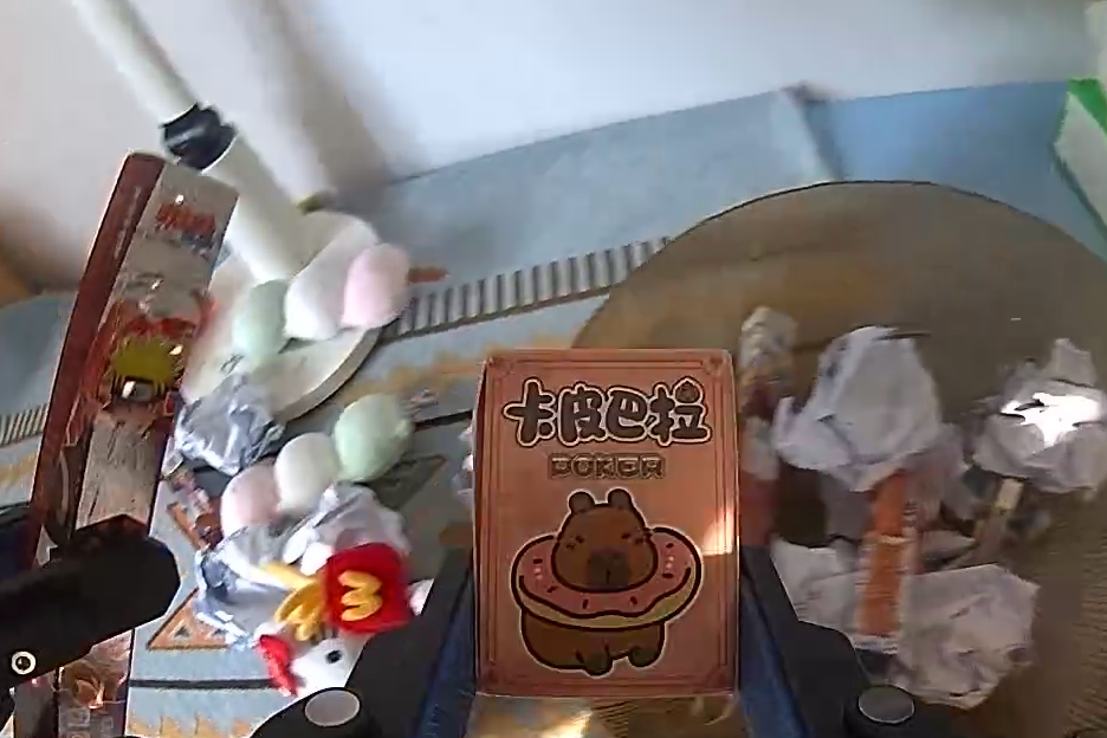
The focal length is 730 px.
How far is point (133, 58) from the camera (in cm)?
28.7
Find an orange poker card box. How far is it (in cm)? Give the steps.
Position in the image: (606, 452)
Endpoints: (606, 350), (606, 694)
Size in the image = 694 - 350 = 344 px
Physical size ≈ 5.2 cm
Distance = focal length * physical size / size in the image = 730 * 5.2 / 344 = 11.0 cm
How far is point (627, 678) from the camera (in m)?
0.101
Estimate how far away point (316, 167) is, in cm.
45.4
